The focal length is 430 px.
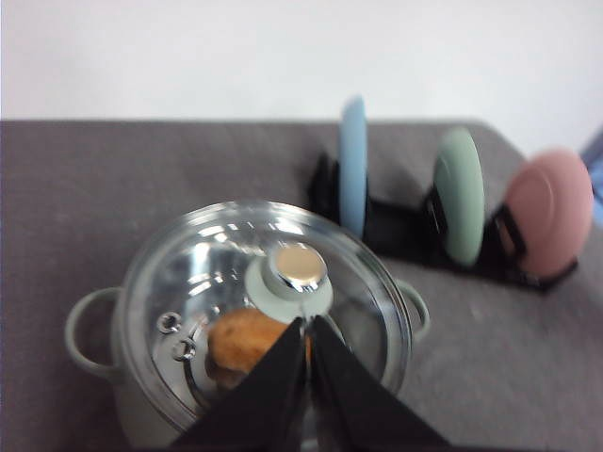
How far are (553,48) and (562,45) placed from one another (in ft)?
0.103

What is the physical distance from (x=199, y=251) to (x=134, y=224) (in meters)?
0.191

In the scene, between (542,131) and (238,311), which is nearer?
(238,311)

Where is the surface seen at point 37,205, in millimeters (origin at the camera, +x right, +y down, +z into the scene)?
(-340, -24, 529)

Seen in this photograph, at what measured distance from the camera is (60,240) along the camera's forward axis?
505 mm

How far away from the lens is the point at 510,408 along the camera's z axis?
1.715 ft

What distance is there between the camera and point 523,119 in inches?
48.91

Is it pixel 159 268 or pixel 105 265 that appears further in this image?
pixel 105 265

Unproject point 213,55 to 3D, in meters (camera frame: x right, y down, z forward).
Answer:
(-0.159, -0.270, 0.680)

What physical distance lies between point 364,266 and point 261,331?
0.124 meters

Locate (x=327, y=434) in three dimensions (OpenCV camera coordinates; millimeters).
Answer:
(3, 39, 80)

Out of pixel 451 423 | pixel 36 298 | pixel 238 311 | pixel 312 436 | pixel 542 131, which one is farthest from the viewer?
pixel 542 131

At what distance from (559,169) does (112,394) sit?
606 mm

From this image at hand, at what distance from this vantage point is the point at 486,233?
0.738 metres

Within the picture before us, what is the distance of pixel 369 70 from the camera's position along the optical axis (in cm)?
84.9

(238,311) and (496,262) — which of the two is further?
(496,262)

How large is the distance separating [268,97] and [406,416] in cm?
77.9

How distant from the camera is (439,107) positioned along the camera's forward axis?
103.3 cm

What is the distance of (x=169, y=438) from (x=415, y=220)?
52.8 centimetres

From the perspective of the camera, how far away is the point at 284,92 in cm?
79.8

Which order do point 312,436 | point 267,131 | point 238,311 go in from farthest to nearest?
1. point 267,131
2. point 238,311
3. point 312,436

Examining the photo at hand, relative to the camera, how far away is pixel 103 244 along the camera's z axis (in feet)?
1.697

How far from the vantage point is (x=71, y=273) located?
47.9 cm
